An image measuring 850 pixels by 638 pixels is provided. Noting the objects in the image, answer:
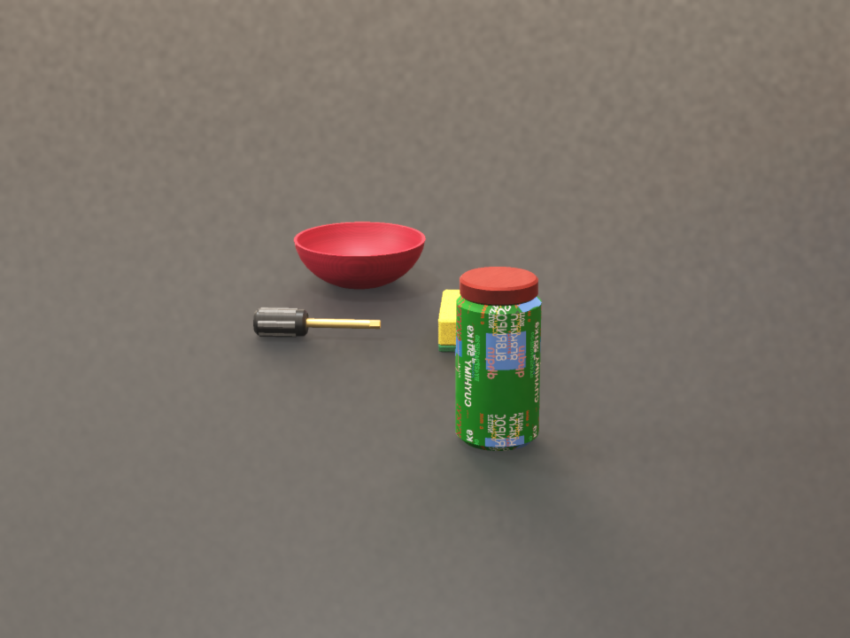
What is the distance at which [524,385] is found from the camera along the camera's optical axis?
1.318 meters

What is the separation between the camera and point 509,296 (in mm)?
1292

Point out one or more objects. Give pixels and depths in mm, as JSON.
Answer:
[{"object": "screwdriver", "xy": [299, 322], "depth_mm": 1593}]

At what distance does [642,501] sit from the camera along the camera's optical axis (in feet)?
4.067

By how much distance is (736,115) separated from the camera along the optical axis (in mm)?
2662

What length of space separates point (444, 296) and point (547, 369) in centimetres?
15.7

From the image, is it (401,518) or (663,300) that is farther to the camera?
(663,300)

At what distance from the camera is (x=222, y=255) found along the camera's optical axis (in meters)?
1.885

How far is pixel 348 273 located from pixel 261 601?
671 millimetres

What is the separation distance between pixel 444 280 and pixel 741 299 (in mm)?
312

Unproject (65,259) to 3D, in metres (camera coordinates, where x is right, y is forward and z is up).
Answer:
(-0.402, 1.873, 0.067)

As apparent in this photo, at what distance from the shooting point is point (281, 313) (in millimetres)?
1597

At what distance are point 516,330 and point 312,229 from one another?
558 millimetres

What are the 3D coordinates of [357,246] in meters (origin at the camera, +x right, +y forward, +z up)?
(-0.074, 1.835, 0.079)

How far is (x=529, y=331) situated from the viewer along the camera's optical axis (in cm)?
130.7

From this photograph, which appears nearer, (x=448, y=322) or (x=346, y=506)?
(x=346, y=506)

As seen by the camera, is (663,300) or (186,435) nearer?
(186,435)

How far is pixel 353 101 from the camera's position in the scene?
278.8cm
